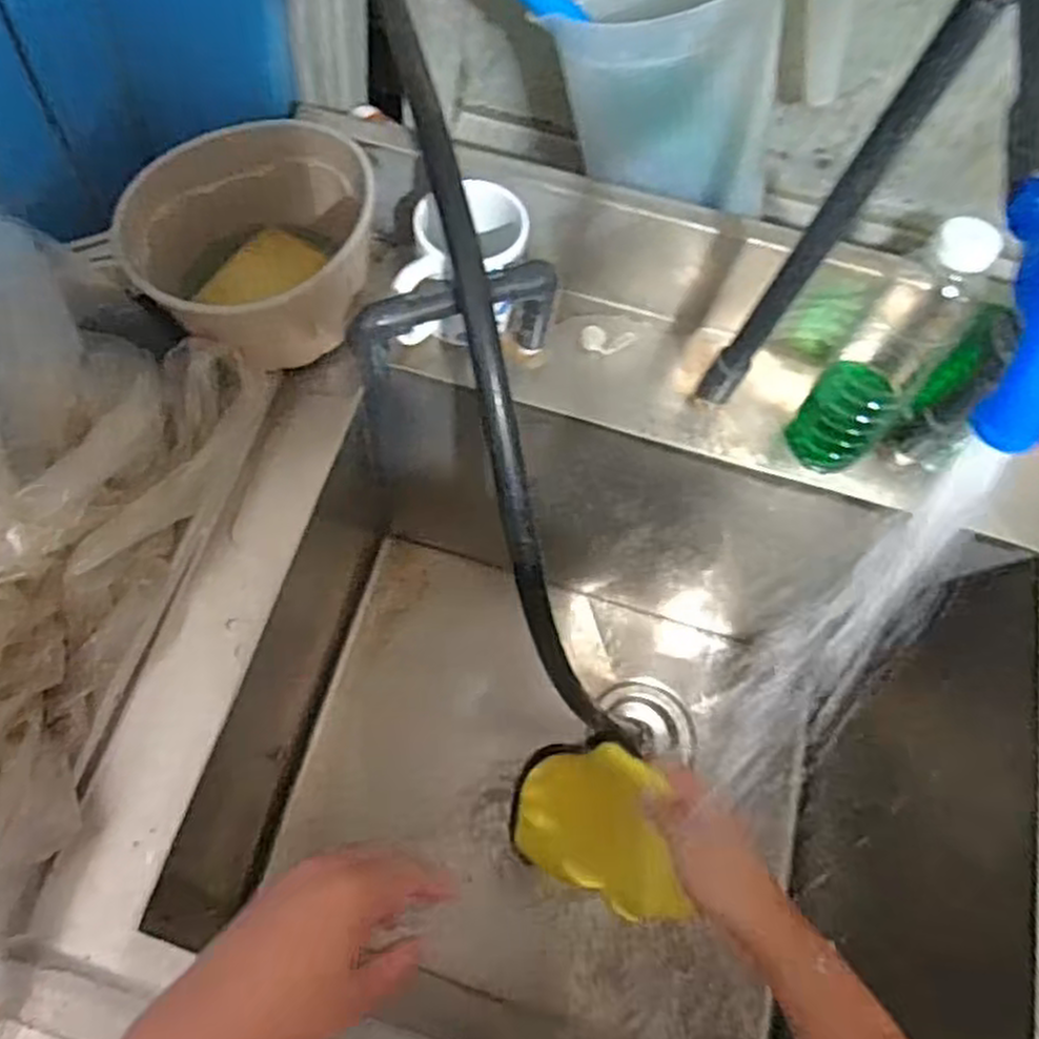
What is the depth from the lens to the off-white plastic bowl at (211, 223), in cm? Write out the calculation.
Edges: (108, 233), (374, 231)
Real size parallel to the image plane: about 19.8 cm
Apparent size = sqrt((374 - 108)^2 + (233 - 231)^2) = 266 px
Focal length: about 810 px
Depth = focal length * real size / apparent size = 810 * 19.8 / 266 = 60.3 cm
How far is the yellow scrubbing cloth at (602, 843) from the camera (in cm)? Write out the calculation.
Edges: (536, 752), (689, 918)
Real size parallel to the image plane: about 17.6 cm
Apparent size = sqrt((689 - 536)^2 + (918 - 752)^2) = 226 px
Depth = focal length * real size / apparent size = 810 * 17.6 / 226 = 63.1 cm
